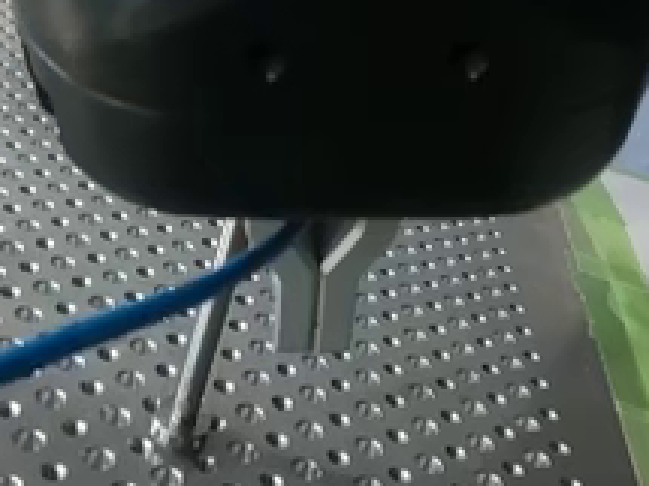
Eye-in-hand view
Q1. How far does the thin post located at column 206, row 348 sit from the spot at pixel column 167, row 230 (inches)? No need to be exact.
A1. 6 inches

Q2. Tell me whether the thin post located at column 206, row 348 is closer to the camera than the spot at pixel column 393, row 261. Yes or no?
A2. yes

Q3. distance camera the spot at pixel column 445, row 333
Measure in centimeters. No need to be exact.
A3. 38 centimeters

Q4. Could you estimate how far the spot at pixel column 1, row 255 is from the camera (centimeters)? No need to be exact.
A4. 33 centimeters

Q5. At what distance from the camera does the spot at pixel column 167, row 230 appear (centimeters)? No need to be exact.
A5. 39 centimeters

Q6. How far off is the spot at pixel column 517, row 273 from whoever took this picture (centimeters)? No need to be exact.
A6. 46 centimeters

